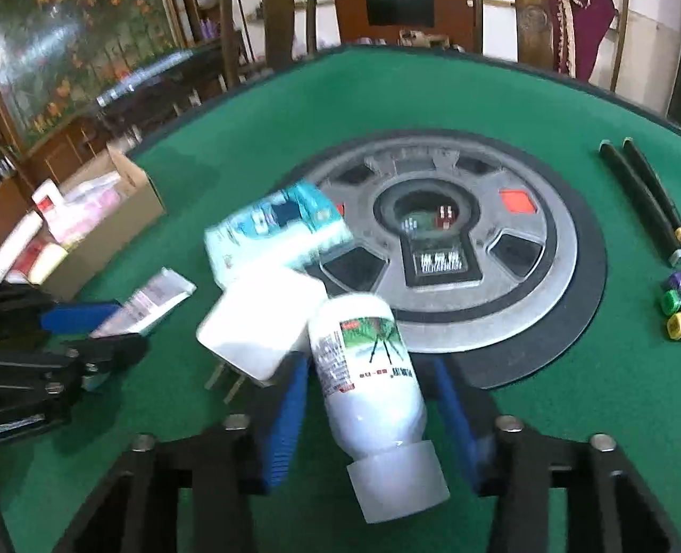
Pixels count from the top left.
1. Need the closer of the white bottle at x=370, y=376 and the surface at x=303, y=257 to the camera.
The white bottle at x=370, y=376 sits closer.
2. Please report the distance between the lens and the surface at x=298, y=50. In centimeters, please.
Close to 225.1 centimeters.
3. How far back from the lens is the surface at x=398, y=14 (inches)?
I'd estimate 65.9 inches.
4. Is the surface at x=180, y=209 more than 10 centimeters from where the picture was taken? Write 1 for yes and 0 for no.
1
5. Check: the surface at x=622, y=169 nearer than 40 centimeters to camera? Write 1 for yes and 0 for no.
1
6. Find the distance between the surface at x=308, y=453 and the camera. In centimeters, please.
Estimated at 11.8 centimeters.
